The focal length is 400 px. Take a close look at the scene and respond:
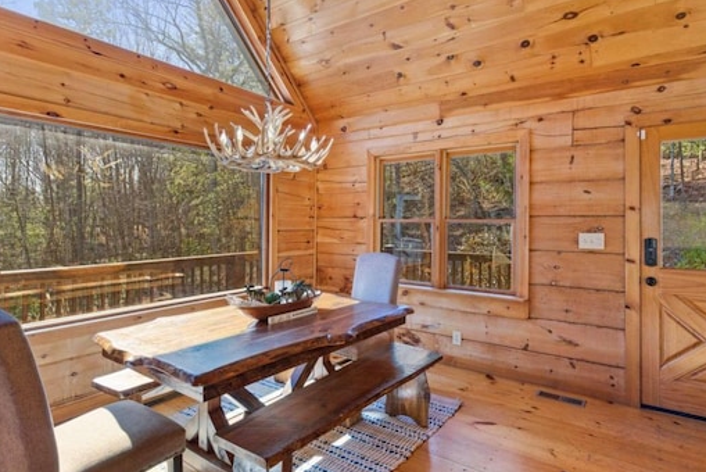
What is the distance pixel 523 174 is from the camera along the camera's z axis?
338cm

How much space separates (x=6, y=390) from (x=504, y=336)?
10.8 ft

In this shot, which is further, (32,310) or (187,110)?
(187,110)

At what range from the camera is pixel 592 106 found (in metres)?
3.07

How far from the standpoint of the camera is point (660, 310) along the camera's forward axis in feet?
9.45

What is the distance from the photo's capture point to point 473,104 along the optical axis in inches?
142

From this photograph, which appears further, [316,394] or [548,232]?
[548,232]

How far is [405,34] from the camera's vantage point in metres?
3.31

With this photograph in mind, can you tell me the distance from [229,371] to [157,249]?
6.45 ft

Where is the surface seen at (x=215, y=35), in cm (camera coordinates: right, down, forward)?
(-125, -183, 364)

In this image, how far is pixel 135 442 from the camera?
5.30ft

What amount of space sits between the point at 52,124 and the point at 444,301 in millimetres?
3400

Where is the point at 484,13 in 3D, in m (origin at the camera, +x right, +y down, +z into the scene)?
(0.98, -1.66, 2.91)

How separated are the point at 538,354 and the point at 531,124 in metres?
1.95

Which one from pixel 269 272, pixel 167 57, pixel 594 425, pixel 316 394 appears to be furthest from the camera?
pixel 269 272

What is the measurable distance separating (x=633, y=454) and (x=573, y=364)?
0.89 meters

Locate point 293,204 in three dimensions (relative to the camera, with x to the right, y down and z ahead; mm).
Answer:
(-657, -353, 4464)

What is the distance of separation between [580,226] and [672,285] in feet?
2.35

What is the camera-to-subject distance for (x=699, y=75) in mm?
2655

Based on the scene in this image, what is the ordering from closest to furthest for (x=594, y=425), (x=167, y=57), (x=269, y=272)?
(x=594, y=425), (x=167, y=57), (x=269, y=272)

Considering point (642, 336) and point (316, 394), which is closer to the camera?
point (316, 394)

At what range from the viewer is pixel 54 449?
1.39 metres

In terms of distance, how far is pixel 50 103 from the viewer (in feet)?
8.81
